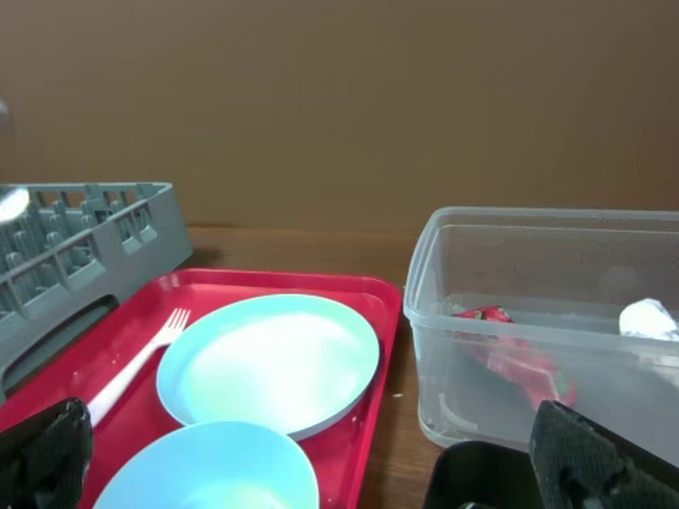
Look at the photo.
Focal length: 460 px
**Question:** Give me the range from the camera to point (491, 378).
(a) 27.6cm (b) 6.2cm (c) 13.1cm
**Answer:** a

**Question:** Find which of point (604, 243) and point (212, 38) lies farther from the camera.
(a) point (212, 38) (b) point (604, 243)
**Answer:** a

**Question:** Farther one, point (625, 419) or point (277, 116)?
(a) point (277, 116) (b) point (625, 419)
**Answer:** a

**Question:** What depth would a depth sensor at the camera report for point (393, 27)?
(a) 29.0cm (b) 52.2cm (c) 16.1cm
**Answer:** b

